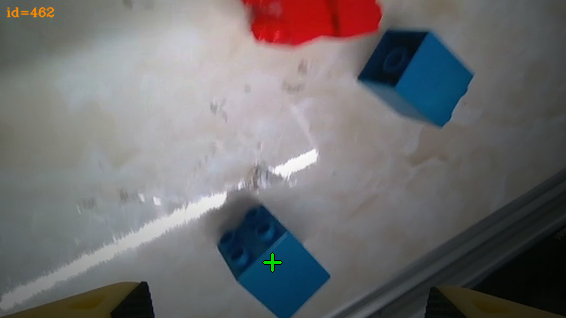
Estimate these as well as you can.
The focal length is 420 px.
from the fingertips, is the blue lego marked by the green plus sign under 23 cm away yes
